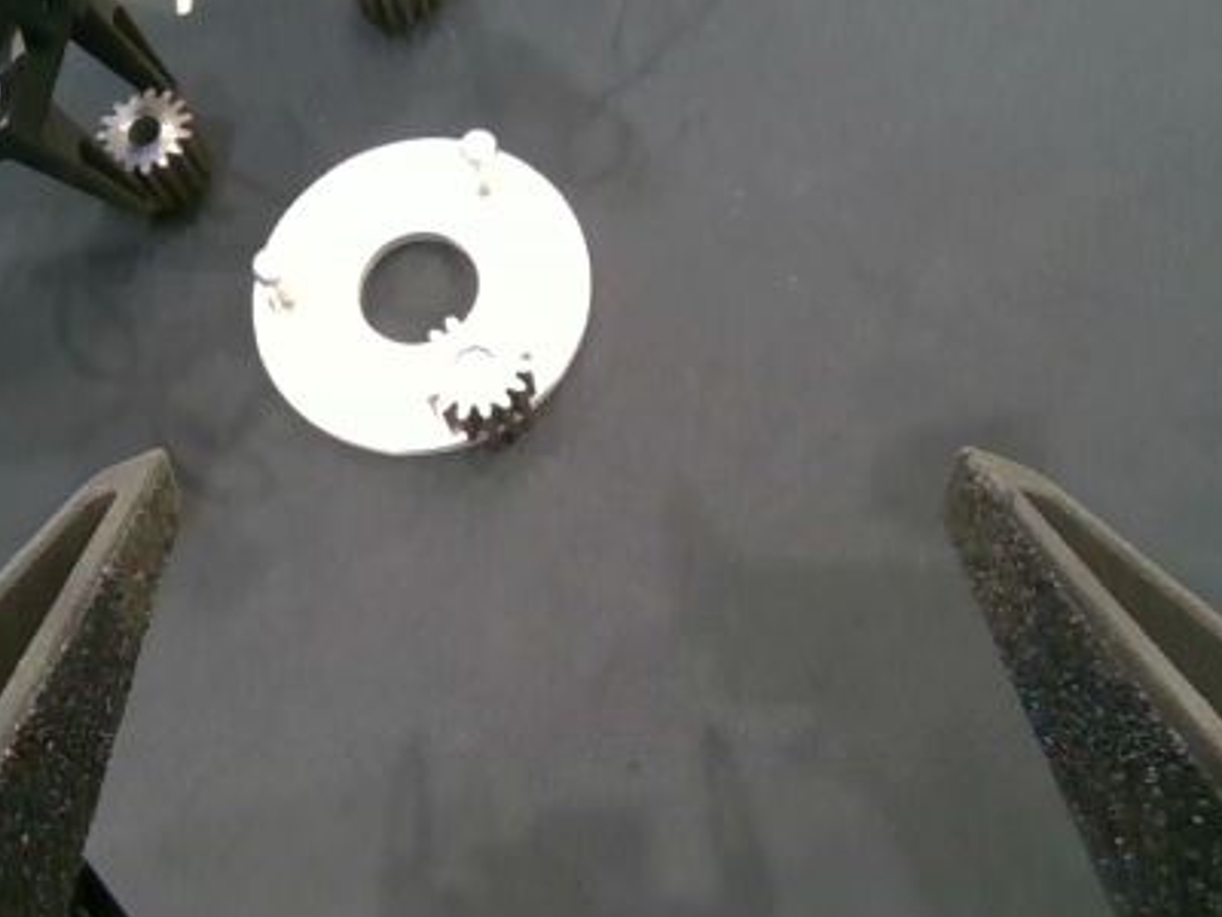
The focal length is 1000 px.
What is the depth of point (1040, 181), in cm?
37.9
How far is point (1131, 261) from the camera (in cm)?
36.6
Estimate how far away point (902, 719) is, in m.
0.339
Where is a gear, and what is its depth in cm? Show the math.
Location: (145, 139)
Opposite edges: (129, 174), (188, 126)
Size in the image = √((188 - 129)² + (174 - 126)²) = 76 px
True size ≈ 3.1 cm
Depth = focal length × true size / size in the image = 1000 × 3.1 / 76 = 40.8 cm
